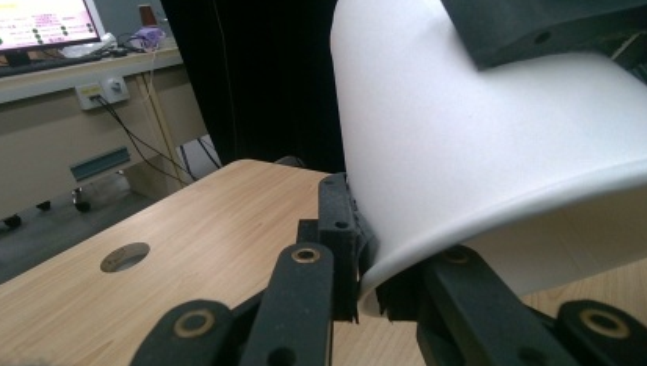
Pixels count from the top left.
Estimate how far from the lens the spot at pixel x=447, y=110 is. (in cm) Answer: 7.1 cm.
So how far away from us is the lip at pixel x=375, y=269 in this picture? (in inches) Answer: 3.0 in.
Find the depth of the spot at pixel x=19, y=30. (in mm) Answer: 1389 mm.
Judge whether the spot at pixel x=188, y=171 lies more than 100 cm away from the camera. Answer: Yes.
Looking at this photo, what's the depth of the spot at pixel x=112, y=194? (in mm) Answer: 1891 mm.
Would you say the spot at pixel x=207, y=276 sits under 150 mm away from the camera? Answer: No.
